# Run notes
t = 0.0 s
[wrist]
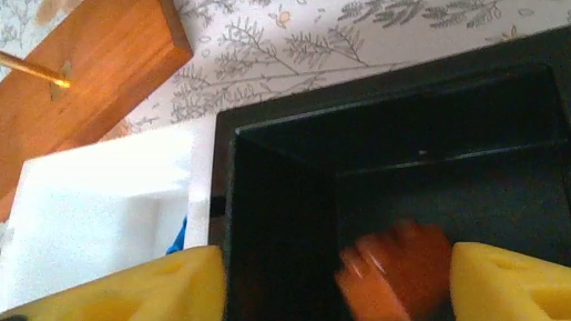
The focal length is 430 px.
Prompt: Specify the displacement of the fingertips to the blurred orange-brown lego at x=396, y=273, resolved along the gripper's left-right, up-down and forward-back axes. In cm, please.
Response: I'd say 1.9 cm right, 3.6 cm down and 3.2 cm forward.

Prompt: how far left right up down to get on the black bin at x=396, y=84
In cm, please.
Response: 1.8 cm right and 2.2 cm up, then it's aligned.

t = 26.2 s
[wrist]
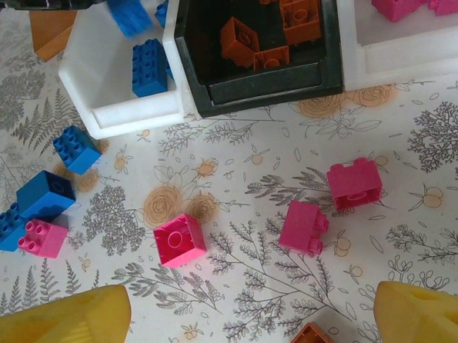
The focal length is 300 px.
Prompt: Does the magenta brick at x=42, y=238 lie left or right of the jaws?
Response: I'd say left.

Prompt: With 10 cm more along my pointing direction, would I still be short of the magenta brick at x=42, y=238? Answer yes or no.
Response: Yes.

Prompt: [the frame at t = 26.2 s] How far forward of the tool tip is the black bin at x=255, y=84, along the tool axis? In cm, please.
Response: 18.1 cm in the pointing direction.

